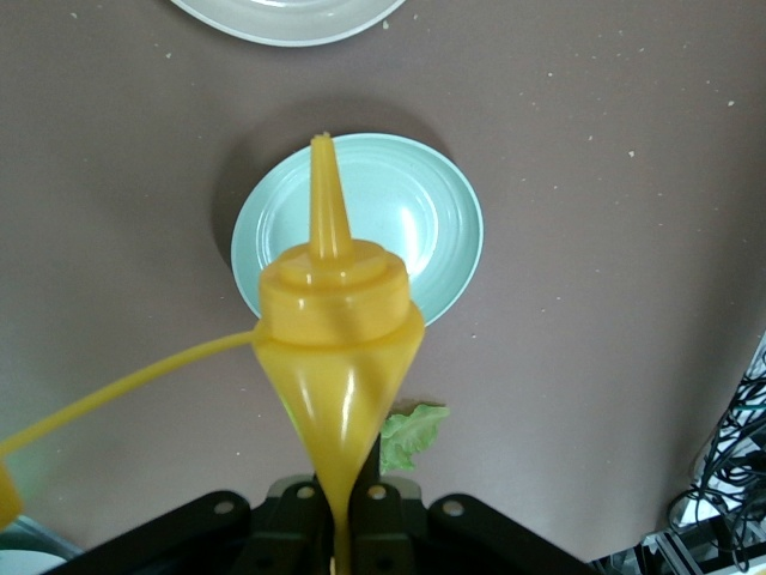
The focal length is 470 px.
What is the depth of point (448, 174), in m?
0.344
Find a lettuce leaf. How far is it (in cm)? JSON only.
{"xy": [408, 436], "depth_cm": 55.1}
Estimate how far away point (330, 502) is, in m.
0.117
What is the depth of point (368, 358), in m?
0.103
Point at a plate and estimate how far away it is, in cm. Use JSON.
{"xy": [411, 203], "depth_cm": 36.8}
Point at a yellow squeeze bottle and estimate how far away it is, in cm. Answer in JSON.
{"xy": [341, 328], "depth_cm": 10.1}
